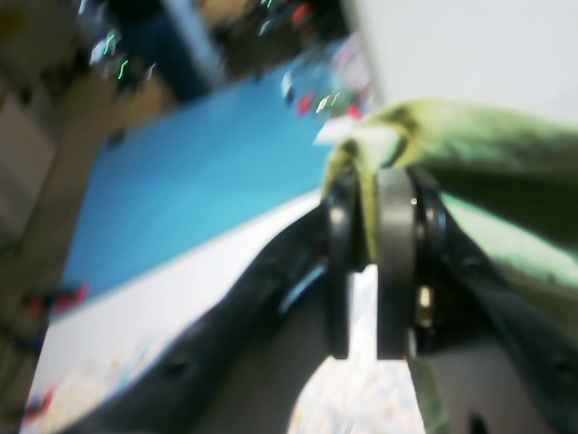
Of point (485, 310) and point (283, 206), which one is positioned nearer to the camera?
point (485, 310)

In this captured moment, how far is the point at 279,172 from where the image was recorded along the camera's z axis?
91.3 cm

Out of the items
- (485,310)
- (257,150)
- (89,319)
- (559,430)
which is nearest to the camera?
(559,430)

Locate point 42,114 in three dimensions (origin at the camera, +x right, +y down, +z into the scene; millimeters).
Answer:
(-1618, -695, 3416)

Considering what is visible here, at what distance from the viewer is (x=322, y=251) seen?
3.61 inches

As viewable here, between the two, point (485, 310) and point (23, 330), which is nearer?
point (485, 310)

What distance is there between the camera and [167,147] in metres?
1.198

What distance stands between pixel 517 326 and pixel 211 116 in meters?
1.226

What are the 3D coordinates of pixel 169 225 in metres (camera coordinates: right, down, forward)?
(-0.222, 0.018, 0.925)

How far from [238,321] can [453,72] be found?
58.4cm

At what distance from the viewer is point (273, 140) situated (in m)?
1.016

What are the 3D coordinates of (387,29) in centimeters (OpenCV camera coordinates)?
(12.0, -22.7, 52.9)

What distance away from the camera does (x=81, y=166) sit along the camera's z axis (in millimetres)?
3109

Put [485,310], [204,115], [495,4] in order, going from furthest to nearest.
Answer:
[204,115] → [495,4] → [485,310]

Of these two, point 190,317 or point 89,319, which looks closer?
point 190,317

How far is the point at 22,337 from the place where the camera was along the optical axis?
83.1 cm

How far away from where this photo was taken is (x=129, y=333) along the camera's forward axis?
745mm

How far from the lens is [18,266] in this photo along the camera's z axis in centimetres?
247.9

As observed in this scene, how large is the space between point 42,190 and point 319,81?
2400 mm

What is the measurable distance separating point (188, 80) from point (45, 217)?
1629 mm

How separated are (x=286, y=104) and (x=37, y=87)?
3148 millimetres

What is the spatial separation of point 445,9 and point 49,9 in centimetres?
380.3

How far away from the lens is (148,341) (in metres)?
0.716
